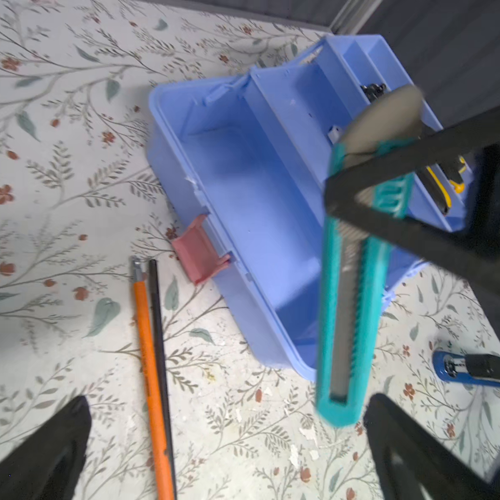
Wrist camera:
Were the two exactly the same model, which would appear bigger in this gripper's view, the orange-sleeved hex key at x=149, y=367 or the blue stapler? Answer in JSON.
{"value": "the orange-sleeved hex key"}
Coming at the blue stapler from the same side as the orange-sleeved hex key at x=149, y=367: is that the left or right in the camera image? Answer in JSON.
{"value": "left"}
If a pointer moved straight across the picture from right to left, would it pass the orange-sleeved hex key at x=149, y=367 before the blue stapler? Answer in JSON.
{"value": "no"}
